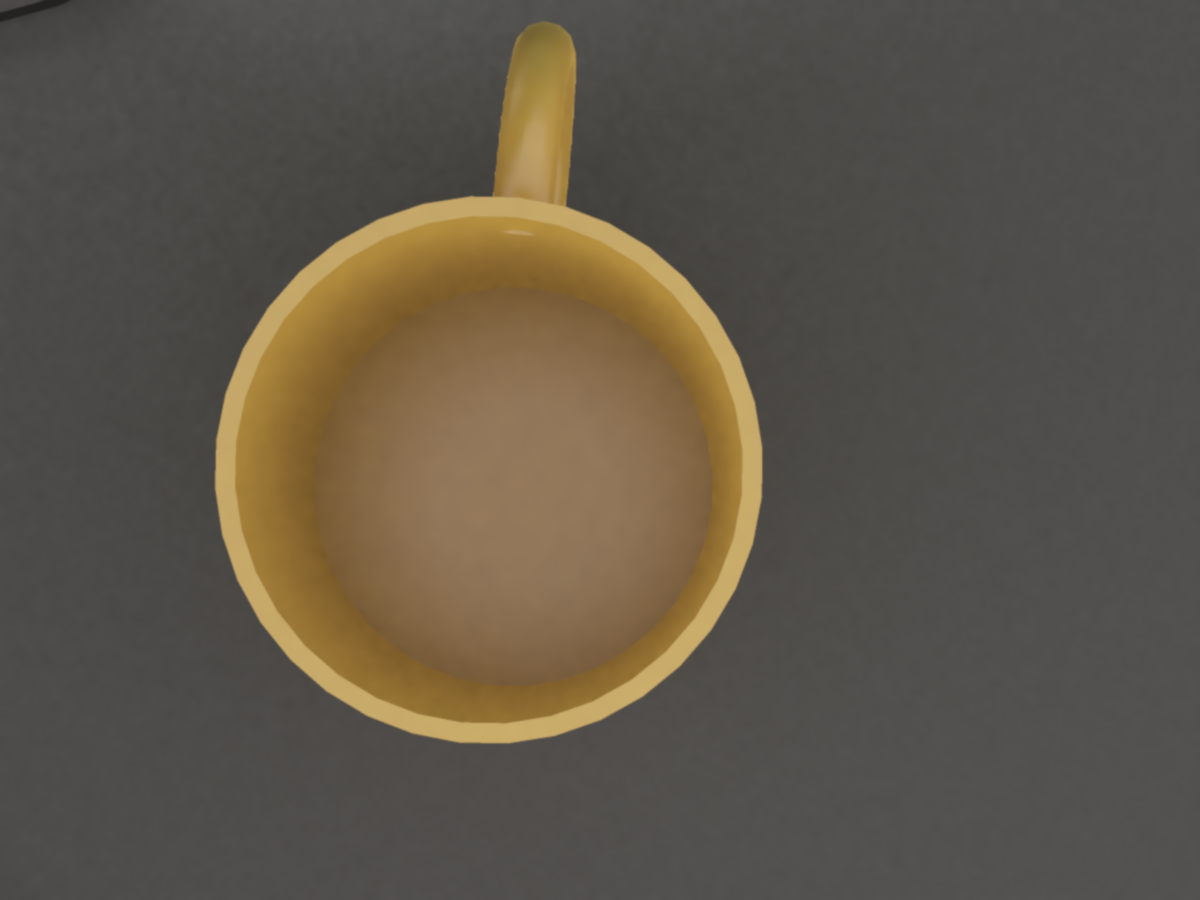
What depth does the camera see the mug at 491,452 at, in m? Digits only.
0.436
how far away is the point at 597,510 from the mug at 491,452
Answer in m. Digits only.
0.023
Find the distance between the point at 57,126 and the camera. Answer in m. Digits only.
0.443
